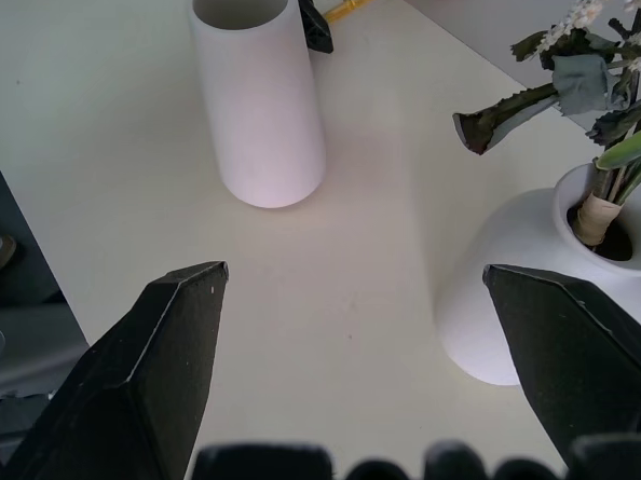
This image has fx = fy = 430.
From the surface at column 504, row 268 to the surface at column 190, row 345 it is 7.0 centimeters.
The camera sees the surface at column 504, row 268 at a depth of 9.7 centimeters.
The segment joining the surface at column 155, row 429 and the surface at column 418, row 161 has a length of 31.1 centimeters.
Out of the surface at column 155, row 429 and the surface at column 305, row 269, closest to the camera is the surface at column 155, row 429.
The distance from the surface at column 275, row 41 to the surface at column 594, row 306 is 18.9 centimeters.
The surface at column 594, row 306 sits 7.1 centimeters from the camera.
